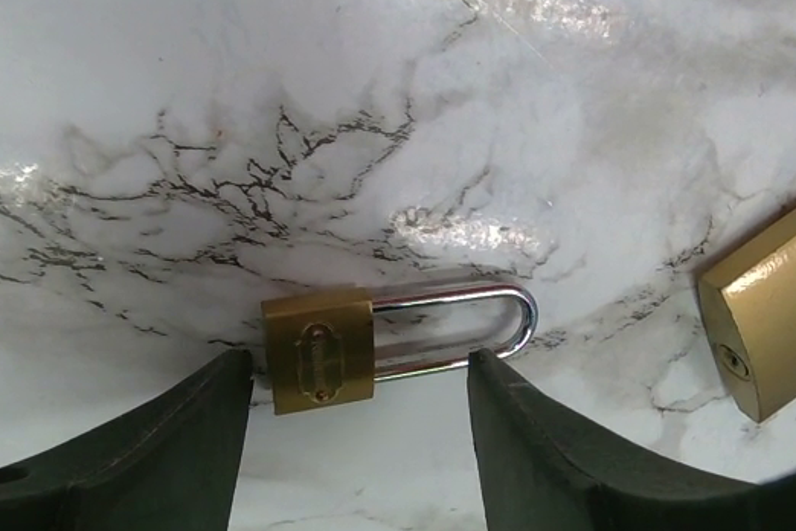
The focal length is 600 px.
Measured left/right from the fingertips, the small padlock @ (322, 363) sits 0.008 metres left.
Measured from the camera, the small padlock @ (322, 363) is 0.149 metres away.
